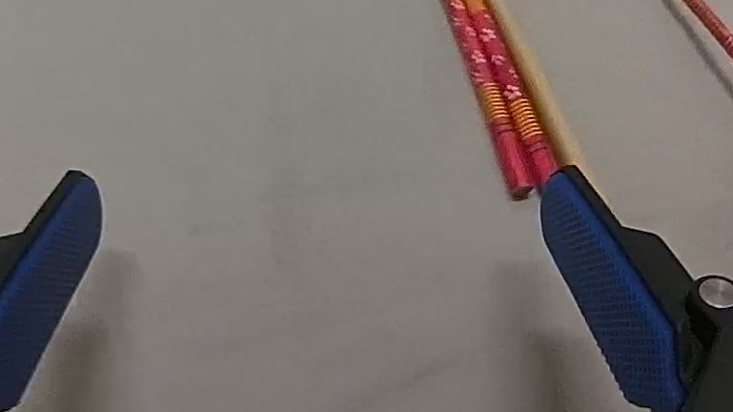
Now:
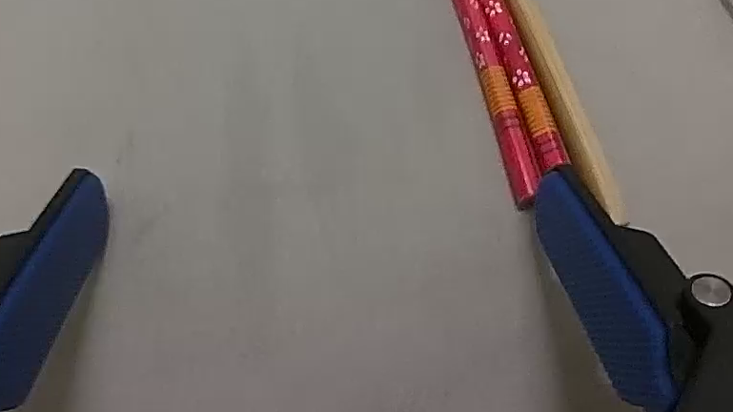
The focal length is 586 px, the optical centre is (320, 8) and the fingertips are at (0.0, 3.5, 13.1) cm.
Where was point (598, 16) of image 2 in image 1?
[577, 42]
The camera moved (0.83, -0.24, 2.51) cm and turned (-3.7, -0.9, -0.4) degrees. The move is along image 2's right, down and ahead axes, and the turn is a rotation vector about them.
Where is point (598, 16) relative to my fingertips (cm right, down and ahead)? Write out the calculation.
Match in image 1: (577, 42)
Lens distortion: too large to triangulate
Depth ≈ 16.0 cm
Right of the camera ≈ 8.2 cm
Down from the camera ≈ 0.2 cm
From the fingertips = (right, down, depth) − fingertips = (8.2, 0.2, 16.0) − (0.0, 3.5, 13.1) = (8.2, -3.3, 2.9) cm
If I closed now, would that point be between the fingertips? no
